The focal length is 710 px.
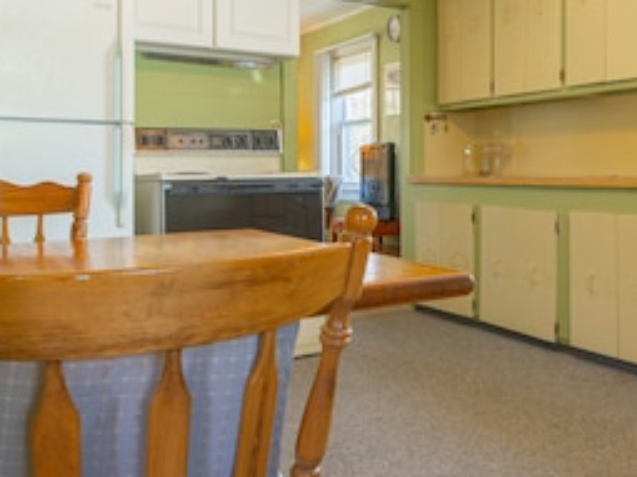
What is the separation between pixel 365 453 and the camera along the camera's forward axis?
7.91ft

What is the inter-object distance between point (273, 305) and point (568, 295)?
114 inches

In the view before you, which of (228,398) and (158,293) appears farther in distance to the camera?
(228,398)

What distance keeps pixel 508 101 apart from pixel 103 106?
87.6 inches

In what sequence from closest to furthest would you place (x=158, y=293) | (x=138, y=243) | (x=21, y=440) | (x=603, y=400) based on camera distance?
1. (x=158, y=293)
2. (x=21, y=440)
3. (x=138, y=243)
4. (x=603, y=400)

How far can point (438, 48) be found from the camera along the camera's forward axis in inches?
189

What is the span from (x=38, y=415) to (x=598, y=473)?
5.84 feet

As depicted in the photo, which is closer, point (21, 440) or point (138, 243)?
point (21, 440)

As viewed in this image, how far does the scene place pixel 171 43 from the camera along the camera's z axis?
387 cm

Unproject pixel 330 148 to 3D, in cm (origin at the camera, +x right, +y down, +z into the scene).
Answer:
(17, -93, 737)

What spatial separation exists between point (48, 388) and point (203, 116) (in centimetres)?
377

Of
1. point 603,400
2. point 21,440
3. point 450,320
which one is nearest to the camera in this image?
point 21,440

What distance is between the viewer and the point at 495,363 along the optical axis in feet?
10.9

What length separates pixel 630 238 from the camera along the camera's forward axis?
2.94 metres

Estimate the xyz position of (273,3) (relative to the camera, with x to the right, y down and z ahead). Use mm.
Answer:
(-226, -1314, 4027)

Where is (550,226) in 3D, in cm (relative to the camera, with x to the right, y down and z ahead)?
(117, -6, 342)

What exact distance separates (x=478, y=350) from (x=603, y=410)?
3.41 ft

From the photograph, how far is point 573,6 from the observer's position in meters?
3.55

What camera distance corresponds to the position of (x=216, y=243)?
211 cm

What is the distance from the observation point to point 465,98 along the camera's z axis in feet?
14.9

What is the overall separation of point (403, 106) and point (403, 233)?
2.93 feet

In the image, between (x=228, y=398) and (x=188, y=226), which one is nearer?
(x=228, y=398)

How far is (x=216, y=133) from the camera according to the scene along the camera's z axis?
14.4 feet
